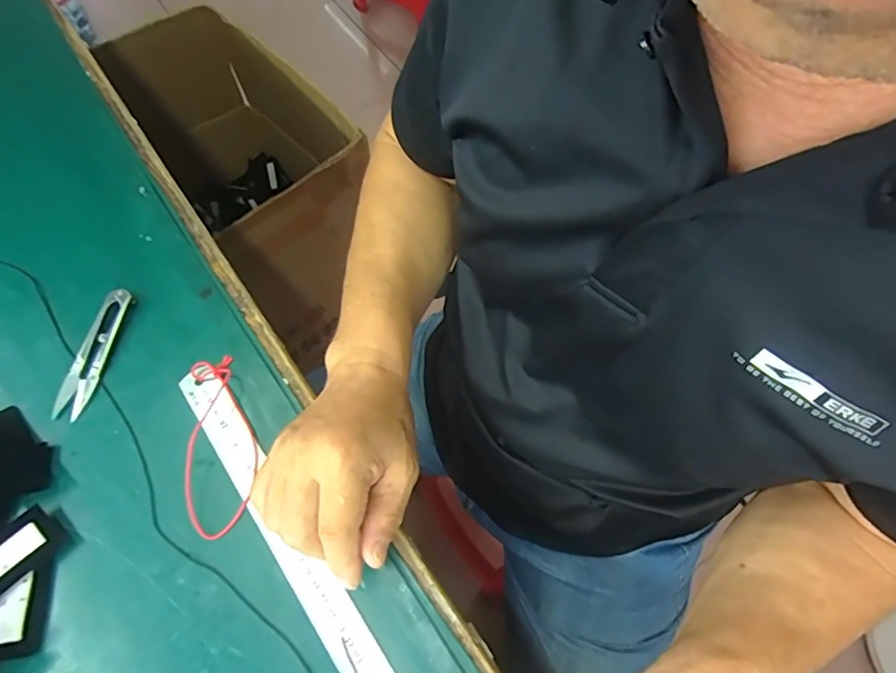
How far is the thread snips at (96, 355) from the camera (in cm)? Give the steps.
Edge pixels: (122, 288), (57, 418)
True size ≈ 11.0 cm
Apparent size = √((122 − 57)² + (418 − 288)²) = 145 px
Focal length ≈ 530 px
Distance = focal length × true size / apparent size = 530 × 11.0 / 145 = 40.2 cm
